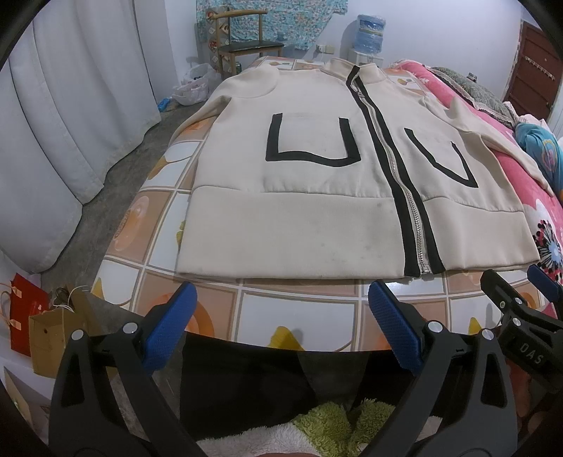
Could you check which is nearer to the camera, the surface at (325, 221) or the surface at (250, 170)?
surface at (325, 221)
Could you check which is nearer to the camera, the surface at (383, 223) or the surface at (169, 307)?
surface at (169, 307)
Could you check which is nearer to the camera, the surface at (296, 203) or the surface at (333, 272)?
surface at (333, 272)
is the surface at (358, 339) closer than 78mm to the camera
no
